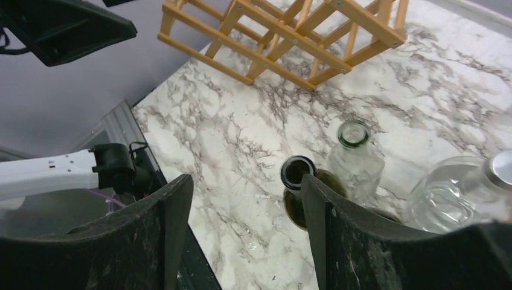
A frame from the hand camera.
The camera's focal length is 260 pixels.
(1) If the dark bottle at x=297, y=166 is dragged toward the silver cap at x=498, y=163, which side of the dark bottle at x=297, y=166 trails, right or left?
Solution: left
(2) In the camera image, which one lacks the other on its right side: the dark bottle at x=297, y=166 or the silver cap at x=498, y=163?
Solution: the silver cap
